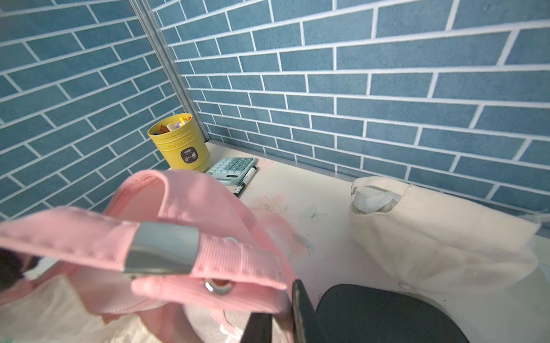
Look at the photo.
[request] Checking: how far is the surface at (428, 213) from my camera right now? Roughly is fine. Answer in a sentence.
[reply] It's 225 mm away.
[request] distance the surface at (119, 135) and the surface at (321, 124)
Roughly is fine. Tell me briefly.
[reply] Somewhere around 615 mm.
[request] Along the optical axis, what's the offset from the surface at (429, 264) to the surface at (72, 108)? Roughly is fine. Answer in a sentence.
[reply] That's about 263 mm.
[request] What's the camera depth reading for the surface at (321, 124)? Roughly is fine. Tell me briefly.
[reply] Close to 449 mm.
[request] In this photo, does the surface at (102, 20) lie less than 1000 mm from the point the shot was taken from?
[reply] Yes
